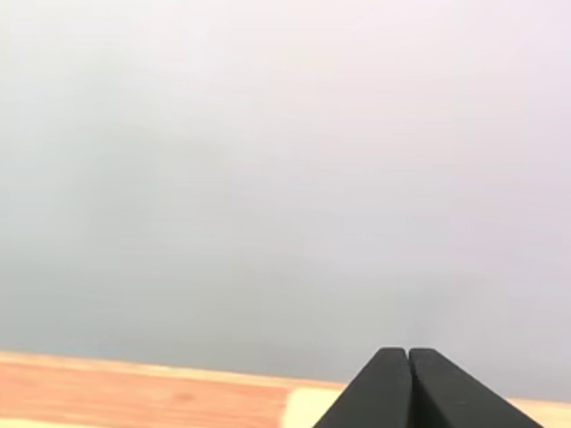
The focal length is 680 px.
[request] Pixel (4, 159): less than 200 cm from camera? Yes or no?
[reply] yes
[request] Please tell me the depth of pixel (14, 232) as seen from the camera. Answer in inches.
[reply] Depth: 43.2 in.
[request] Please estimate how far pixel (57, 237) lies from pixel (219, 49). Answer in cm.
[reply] Somewhere around 38.8 cm.
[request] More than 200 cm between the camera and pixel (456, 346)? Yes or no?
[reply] no
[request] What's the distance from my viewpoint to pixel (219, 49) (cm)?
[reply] Roughly 97.8 cm from the viewpoint.
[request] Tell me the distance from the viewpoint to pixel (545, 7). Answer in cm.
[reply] The depth is 89.0 cm.
